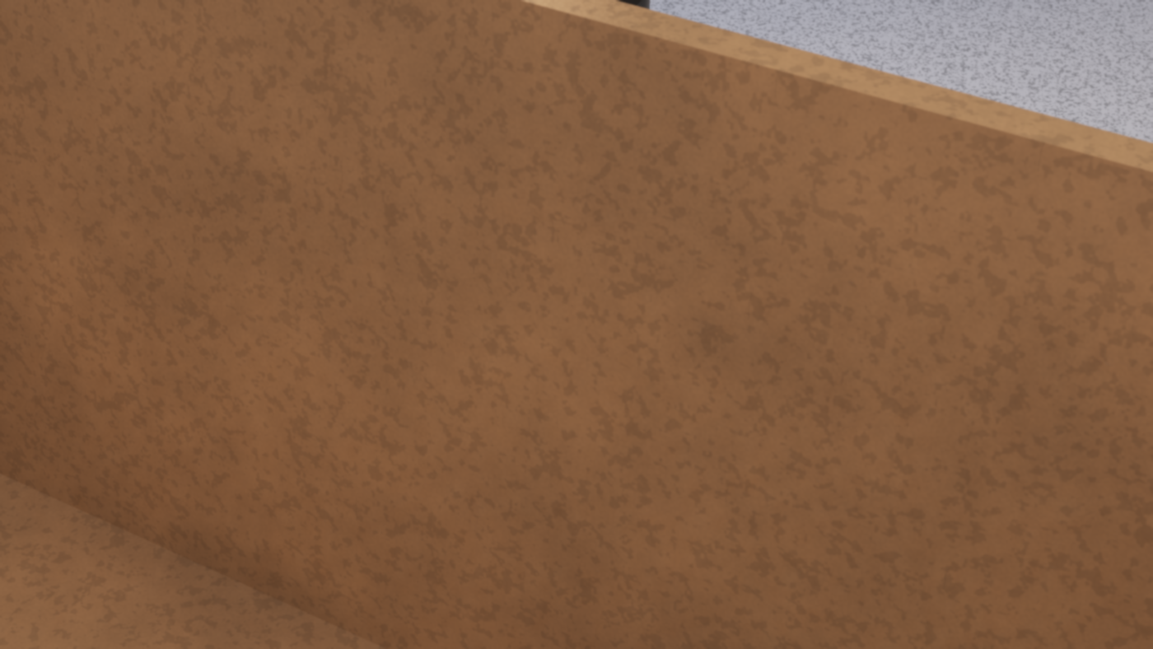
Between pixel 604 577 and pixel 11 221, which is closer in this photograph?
pixel 604 577

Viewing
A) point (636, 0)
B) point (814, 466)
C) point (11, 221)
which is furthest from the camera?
point (636, 0)

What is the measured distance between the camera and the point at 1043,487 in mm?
359

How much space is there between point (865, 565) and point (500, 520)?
0.10 meters

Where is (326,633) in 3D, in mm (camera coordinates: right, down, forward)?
(-75, 92, 507)

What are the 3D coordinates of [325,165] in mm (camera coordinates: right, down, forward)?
(-62, -39, 417)

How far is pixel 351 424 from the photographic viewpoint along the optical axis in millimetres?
460

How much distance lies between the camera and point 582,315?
15.72 inches

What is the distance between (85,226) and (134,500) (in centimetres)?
9.9

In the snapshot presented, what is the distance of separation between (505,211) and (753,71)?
0.254 ft

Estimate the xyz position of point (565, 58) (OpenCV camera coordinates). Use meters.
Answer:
(-0.002, -0.057, 0.365)

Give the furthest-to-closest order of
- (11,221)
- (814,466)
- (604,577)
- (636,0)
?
(636,0), (11,221), (604,577), (814,466)

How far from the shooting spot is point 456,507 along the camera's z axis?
17.94 inches

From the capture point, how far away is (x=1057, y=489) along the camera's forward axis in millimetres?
358

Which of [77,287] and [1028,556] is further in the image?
[77,287]

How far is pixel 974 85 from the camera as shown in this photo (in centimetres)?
83.3

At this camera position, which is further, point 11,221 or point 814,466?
point 11,221

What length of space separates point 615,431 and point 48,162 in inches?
7.07

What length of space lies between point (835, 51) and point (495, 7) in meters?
0.52

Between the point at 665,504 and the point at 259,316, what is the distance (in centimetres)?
12.3

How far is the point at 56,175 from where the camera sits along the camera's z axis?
0.47 m

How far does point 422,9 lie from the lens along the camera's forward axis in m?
0.38

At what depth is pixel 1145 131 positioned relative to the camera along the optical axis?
80.0 cm
